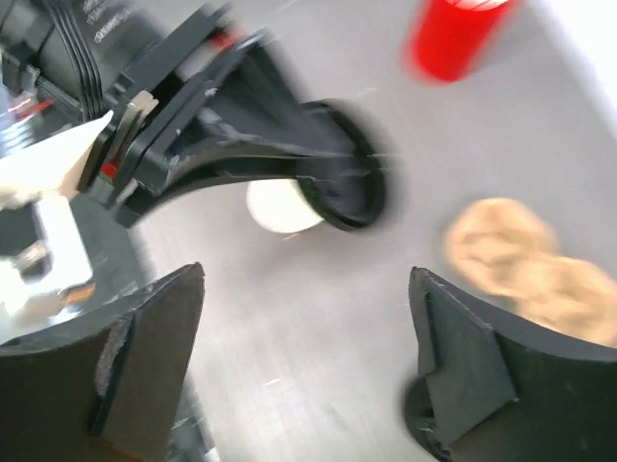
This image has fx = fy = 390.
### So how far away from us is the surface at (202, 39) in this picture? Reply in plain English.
The surface at (202, 39) appears at a camera distance of 17.2 centimeters.

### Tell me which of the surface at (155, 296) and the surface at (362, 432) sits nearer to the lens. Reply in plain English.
Of the surface at (155, 296) and the surface at (362, 432), the one in front from the camera's view is the surface at (155, 296).

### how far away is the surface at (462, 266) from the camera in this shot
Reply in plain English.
The surface at (462, 266) sits 46.9 centimeters from the camera.

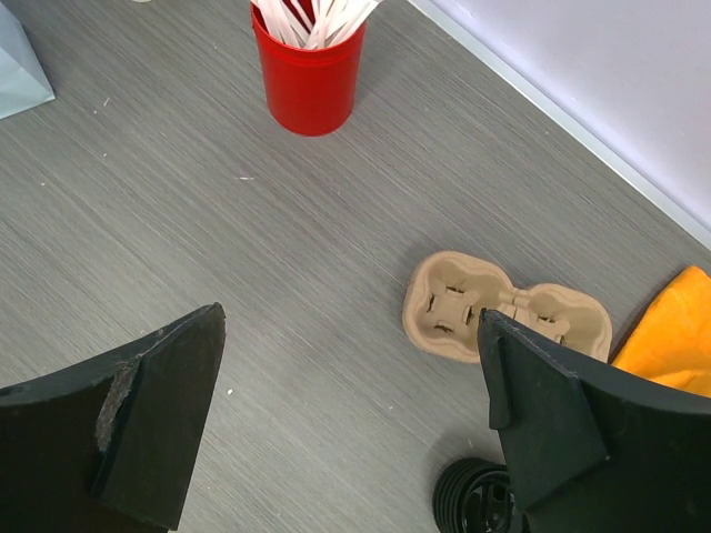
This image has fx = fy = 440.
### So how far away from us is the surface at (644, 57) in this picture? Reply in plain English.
The surface at (644, 57) appears at a camera distance of 46.4 centimeters.

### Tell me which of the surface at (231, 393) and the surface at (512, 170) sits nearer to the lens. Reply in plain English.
Of the surface at (231, 393) and the surface at (512, 170), the one in front from the camera's view is the surface at (231, 393).

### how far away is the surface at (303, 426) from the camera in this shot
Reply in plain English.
The surface at (303, 426) sits 46.1 centimeters from the camera.

